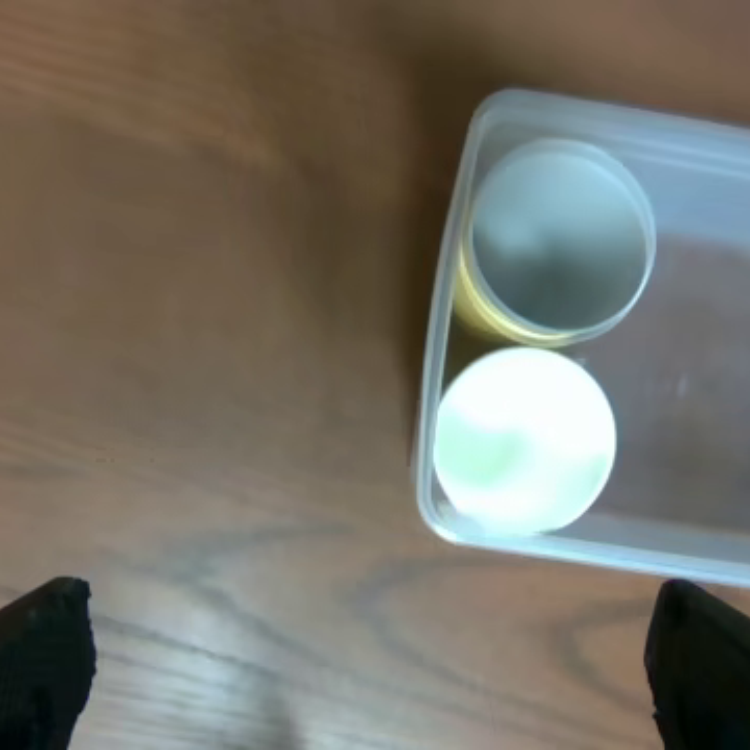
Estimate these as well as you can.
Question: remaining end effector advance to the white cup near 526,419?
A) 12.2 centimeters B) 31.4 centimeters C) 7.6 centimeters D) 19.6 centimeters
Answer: D

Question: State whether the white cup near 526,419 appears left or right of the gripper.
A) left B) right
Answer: B

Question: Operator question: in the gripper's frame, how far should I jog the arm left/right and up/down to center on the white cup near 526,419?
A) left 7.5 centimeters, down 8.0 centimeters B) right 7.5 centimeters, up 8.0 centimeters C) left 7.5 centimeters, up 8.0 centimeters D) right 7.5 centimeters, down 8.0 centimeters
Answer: D

